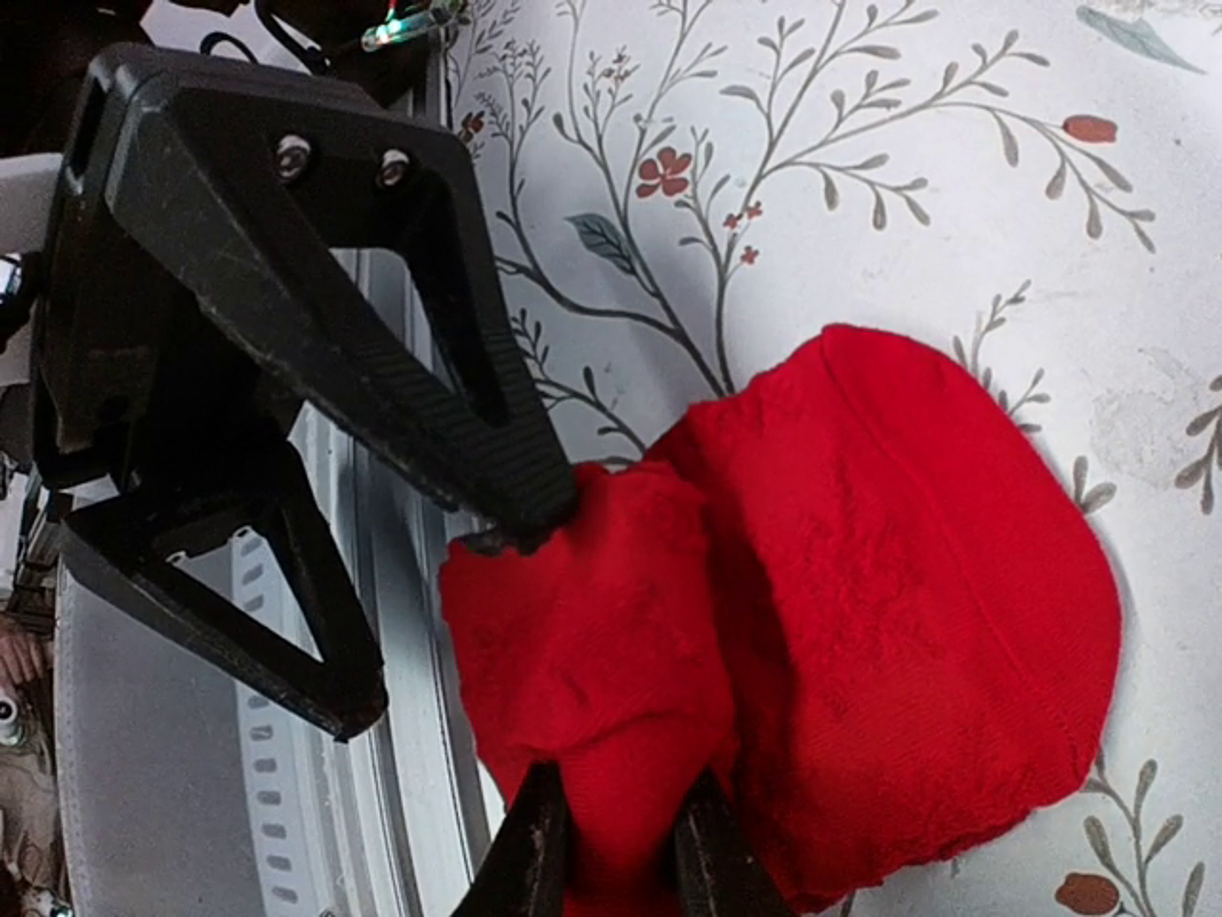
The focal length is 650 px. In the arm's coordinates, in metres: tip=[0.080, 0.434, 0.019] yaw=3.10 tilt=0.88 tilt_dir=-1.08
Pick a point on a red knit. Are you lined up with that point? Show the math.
Red knit: at (884, 577)
Going straight down, the gripper lands at: (623, 786)
Error right in the picture ≈ 0.041 m
Error up in the picture ≈ 0.031 m
Picture right, in the arm's axes = (cos(yaw), sin(yaw)) = (cos(3.10), sin(3.10)) = (-0.999, 0.042)
Picture up, in the arm's axes = (-sin(yaw), cos(yaw)) = (-0.042, -0.999)
Move = error right × picture right + error up × picture up = 0.041 × (-0.999, 0.042) + 0.031 × (-0.042, -0.999) = (-0.042, -0.029) m
New position = tip + move = (0.080, 0.434) + (-0.042, -0.029) = (0.038, 0.405) m
Length of the move = √((-0.042)² + (-0.029)²) = 0.051 m
Lined up (within 0.02 m)? 0.051 ≥ 0.02, so no
